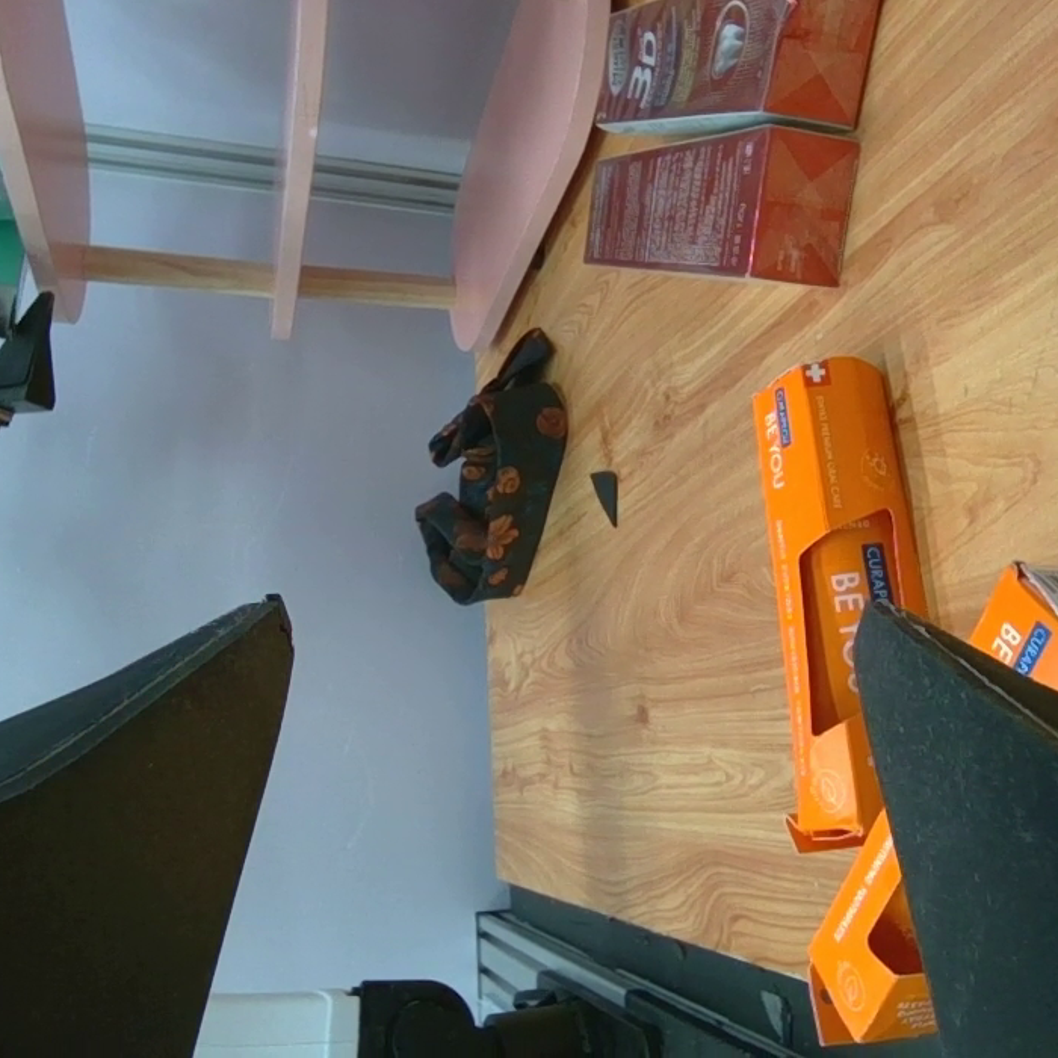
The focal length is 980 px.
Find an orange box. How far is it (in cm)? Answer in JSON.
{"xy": [868, 977], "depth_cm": 29.1}
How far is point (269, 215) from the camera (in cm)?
98.6
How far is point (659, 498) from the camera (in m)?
0.535
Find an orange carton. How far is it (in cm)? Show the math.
Location: (821, 413)
Endpoints: (827, 359), (866, 834)
Size in pixels = sqrt((866 - 827)**2 + (834 - 359)**2) = 477 px
Real size ~ 15.8 cm
Distance from the camera = focal length * real size / size in pixels = 980 * 15.8 / 477 = 32.5 cm
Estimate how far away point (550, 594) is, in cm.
71.3
